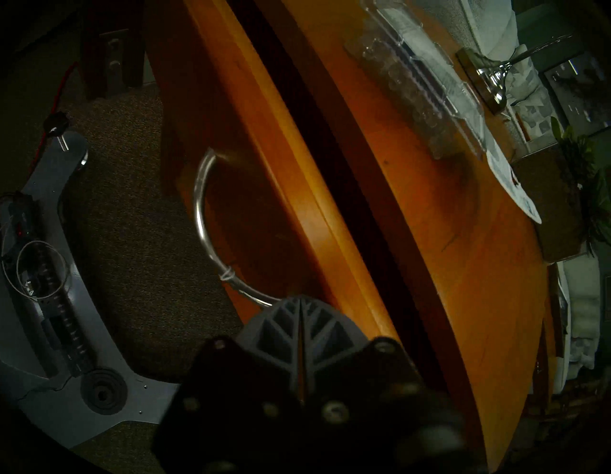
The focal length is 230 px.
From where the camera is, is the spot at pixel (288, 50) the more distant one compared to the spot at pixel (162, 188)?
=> no
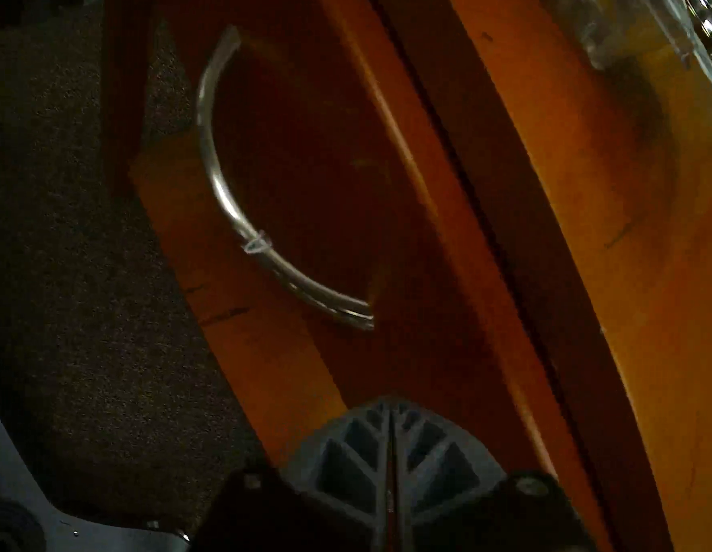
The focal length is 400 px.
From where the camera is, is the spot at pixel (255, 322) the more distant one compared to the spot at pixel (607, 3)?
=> yes
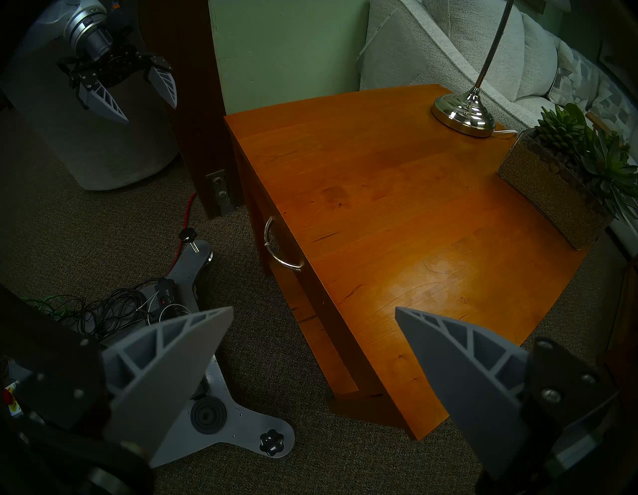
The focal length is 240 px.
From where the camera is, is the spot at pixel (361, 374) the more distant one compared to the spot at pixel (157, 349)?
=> yes
